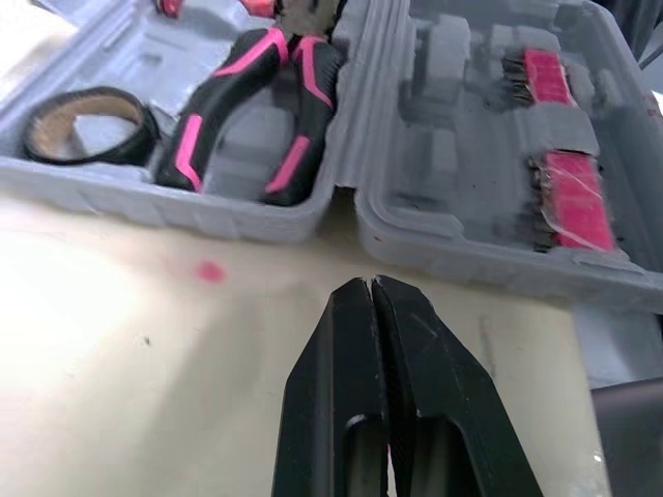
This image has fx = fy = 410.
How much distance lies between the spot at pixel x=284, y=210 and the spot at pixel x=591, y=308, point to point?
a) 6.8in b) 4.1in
b
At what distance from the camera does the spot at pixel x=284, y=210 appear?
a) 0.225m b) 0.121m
b
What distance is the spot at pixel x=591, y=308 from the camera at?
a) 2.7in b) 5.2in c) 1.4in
b
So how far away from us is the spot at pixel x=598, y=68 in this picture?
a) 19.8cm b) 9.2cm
a
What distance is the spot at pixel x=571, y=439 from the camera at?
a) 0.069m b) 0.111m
b
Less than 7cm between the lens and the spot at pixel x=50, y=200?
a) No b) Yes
a
